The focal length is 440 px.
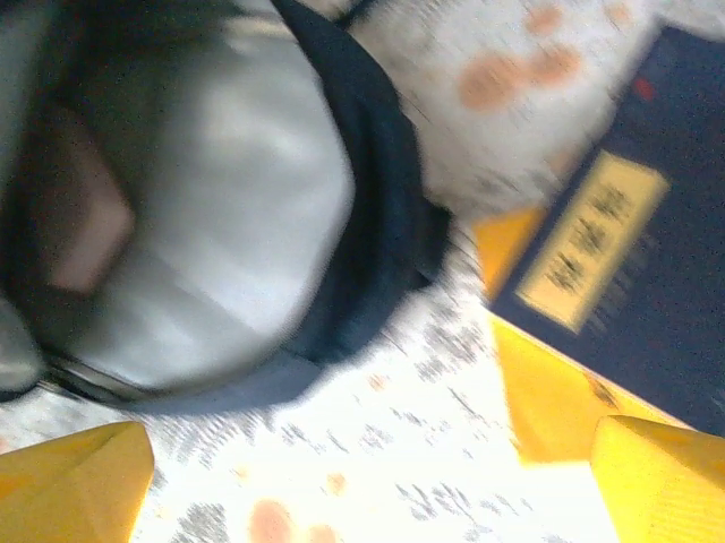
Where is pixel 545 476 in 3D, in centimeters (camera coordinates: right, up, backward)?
(9.8, -11.3, -24.0)

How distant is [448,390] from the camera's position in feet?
0.89

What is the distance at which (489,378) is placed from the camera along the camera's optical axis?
0.26 metres

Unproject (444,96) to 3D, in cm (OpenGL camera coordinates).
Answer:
(5.7, 12.6, -31.8)

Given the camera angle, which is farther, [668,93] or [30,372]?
[30,372]

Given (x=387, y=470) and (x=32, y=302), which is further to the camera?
(x=32, y=302)

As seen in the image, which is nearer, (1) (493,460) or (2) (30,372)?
(1) (493,460)

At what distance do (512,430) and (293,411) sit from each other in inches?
5.83

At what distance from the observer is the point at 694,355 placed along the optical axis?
0.21 m

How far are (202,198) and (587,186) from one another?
0.25m

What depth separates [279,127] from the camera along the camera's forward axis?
299 millimetres

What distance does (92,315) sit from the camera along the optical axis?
33.3 centimetres

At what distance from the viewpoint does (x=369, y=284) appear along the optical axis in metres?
0.23

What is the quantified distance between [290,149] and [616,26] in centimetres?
22.5

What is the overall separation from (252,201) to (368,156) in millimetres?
100

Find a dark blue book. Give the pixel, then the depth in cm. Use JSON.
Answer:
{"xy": [646, 204], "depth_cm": 22.5}

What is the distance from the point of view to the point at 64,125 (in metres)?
0.33

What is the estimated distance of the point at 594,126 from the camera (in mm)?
272
